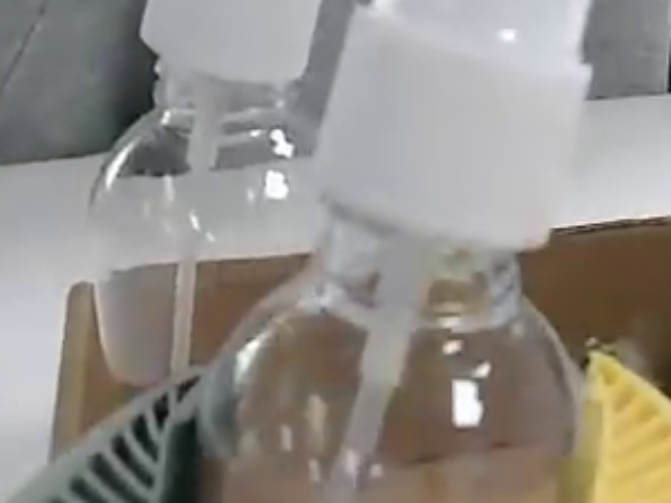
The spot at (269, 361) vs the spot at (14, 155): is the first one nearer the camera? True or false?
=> true
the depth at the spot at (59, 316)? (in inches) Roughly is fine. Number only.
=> 11
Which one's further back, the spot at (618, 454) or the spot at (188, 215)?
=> spot at (188, 215)
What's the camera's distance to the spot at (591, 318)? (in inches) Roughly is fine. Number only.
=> 9
